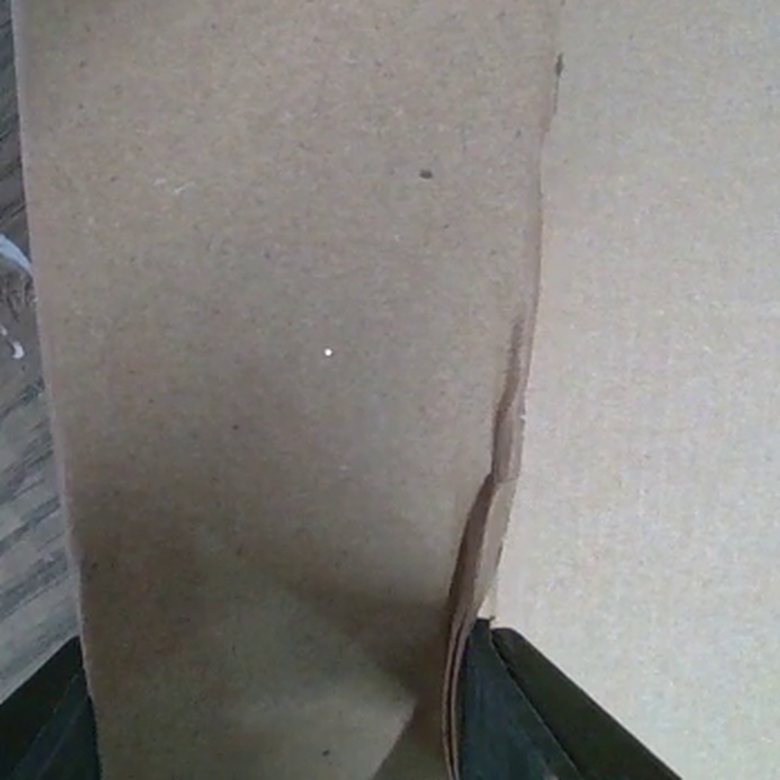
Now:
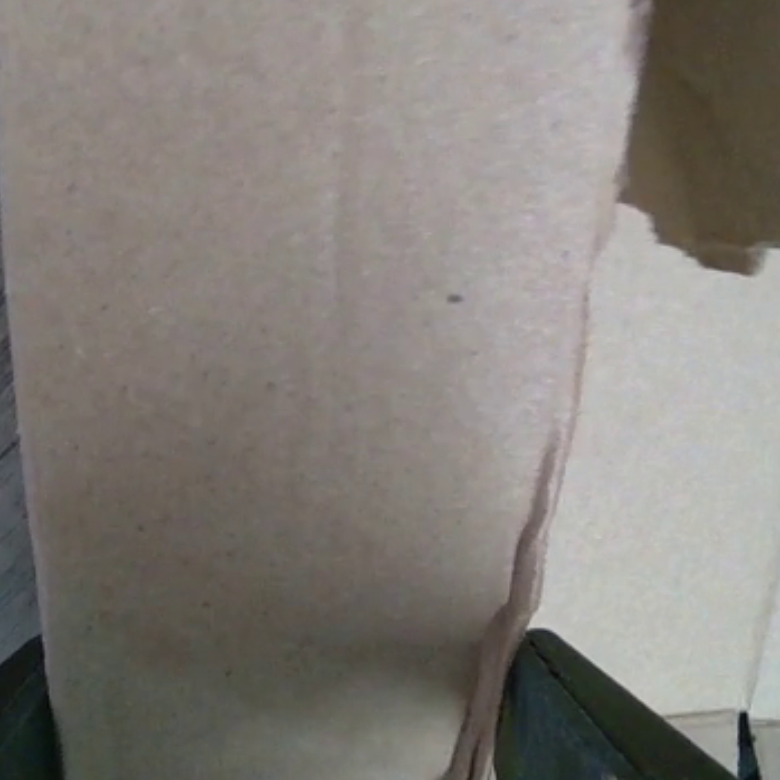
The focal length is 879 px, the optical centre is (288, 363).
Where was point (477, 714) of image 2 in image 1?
moved
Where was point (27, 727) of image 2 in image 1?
on the gripper
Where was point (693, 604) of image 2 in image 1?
out of view
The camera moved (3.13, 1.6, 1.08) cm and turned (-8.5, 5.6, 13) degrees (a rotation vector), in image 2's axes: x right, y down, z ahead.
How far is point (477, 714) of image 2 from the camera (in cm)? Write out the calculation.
Match in image 1: it moved, so can't triangulate
Estimated depth ≈ 8.5 cm
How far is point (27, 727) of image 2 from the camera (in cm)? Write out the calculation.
Match in image 1: it moves with the camera, so can't triangulate
Estimated depth ≈ 7.5 cm
